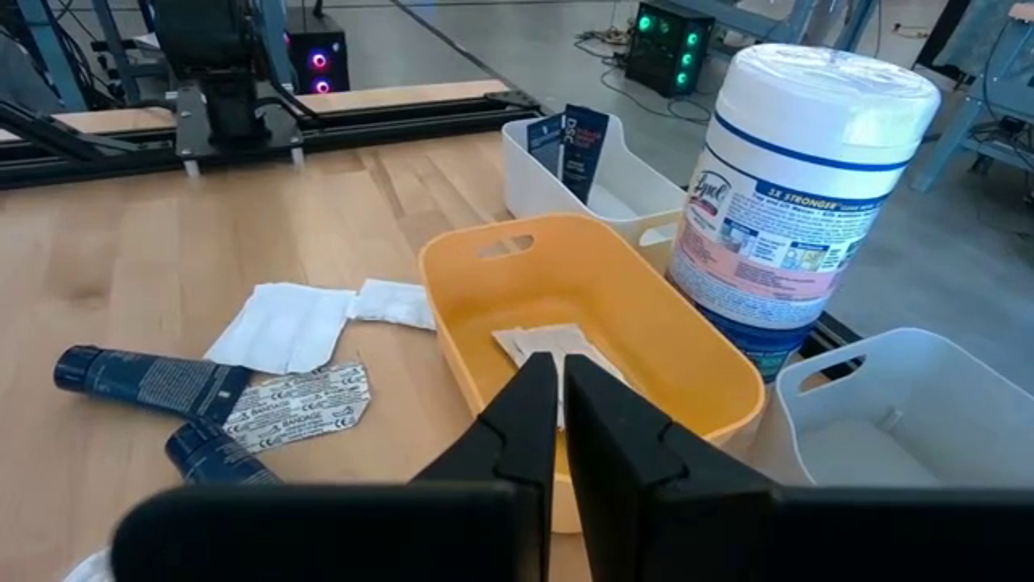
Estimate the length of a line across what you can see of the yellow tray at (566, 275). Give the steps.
Physical size ≈ 19.7 cm
Edges: (432, 303), (724, 338)
Size in pixels = √((724 - 432)² + (338 - 303)²) = 294 px
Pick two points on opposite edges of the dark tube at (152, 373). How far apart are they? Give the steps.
Physical size ≈ 3.1 cm
Edges: (147, 406), (155, 356)
Size in pixels = √((155 - 147)² + (406 - 356)²) = 51 px
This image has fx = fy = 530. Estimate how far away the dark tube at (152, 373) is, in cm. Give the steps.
Distance from the camera = focal length · physical size / size in pixels = 530 · 3.1 / 51 = 32.2 cm
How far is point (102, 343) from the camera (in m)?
0.365
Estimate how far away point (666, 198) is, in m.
0.502
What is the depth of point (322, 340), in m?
0.380
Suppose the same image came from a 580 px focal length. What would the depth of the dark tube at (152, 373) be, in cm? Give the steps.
Distance from the camera = focal length · physical size / size in pixels = 580 · 3.1 / 51 = 35.3 cm
